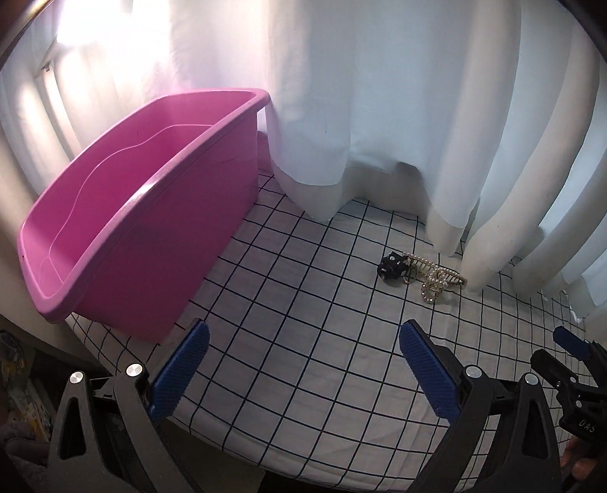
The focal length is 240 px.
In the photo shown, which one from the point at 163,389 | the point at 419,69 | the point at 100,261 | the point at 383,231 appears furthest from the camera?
the point at 383,231

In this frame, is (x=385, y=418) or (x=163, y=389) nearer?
(x=163, y=389)

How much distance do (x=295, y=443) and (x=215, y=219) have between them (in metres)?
0.28

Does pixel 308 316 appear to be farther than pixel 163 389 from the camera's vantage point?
Yes

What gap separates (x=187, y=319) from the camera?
277 mm

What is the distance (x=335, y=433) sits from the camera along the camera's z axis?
0.662 feet

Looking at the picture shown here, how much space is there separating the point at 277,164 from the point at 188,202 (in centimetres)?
17.6

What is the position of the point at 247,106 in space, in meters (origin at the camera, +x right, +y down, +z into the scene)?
(-0.064, -0.158, 0.231)

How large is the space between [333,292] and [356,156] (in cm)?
21.0

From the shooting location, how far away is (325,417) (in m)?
0.21

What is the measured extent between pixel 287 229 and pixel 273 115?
171 mm

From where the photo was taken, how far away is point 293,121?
0.26 m

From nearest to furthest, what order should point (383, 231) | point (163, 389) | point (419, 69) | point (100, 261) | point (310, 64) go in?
point (163, 389) < point (100, 261) < point (310, 64) < point (419, 69) < point (383, 231)

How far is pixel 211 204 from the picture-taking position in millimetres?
263

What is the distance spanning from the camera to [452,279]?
1.012 feet

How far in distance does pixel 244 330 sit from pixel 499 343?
37.9cm

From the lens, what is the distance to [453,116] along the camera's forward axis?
0.678ft

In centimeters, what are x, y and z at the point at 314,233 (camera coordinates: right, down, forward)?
(1.6, -2.0, 36.2)

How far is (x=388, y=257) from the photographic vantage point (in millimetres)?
316

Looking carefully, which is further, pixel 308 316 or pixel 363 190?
pixel 363 190

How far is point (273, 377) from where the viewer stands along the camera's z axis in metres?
0.24

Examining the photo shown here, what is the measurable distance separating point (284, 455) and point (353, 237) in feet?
1.03

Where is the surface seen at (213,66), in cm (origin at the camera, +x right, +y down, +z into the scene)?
(-15.3, -30.8, 29.6)
